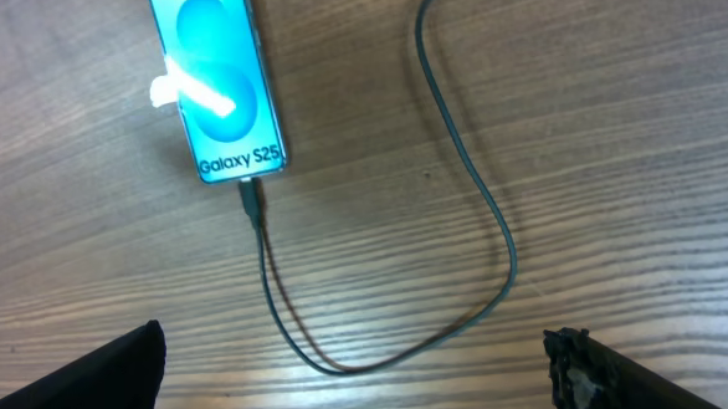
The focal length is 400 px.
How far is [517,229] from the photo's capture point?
9.85 inches

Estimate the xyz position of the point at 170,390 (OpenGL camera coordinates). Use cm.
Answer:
(-17.0, -16.4, -35.2)

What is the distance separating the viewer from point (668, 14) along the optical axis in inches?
8.14

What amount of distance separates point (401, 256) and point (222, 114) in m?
0.153

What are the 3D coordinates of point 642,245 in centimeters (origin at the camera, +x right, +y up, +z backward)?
(16.3, -2.4, -23.6)

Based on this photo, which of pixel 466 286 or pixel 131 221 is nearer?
pixel 466 286

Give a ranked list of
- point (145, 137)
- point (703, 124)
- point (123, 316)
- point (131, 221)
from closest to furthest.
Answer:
point (703, 124) < point (145, 137) < point (131, 221) < point (123, 316)

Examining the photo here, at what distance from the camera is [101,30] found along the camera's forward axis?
285 mm

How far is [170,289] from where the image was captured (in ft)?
1.065

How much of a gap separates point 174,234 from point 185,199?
0.032 m

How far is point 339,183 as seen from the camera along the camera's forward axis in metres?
0.270

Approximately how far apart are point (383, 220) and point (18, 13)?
319mm

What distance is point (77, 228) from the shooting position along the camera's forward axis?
333 millimetres

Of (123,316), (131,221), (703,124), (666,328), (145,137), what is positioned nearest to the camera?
(703,124)

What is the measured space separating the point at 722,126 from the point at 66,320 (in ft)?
1.659

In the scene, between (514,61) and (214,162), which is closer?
(514,61)

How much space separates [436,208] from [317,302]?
0.112m

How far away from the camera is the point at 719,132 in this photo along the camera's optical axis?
21.4cm

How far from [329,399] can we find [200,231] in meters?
0.163

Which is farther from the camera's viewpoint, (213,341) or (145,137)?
(213,341)

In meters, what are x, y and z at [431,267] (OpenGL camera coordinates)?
(0.045, -0.042, -0.269)

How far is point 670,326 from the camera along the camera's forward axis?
243mm

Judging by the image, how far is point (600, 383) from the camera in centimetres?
7.7
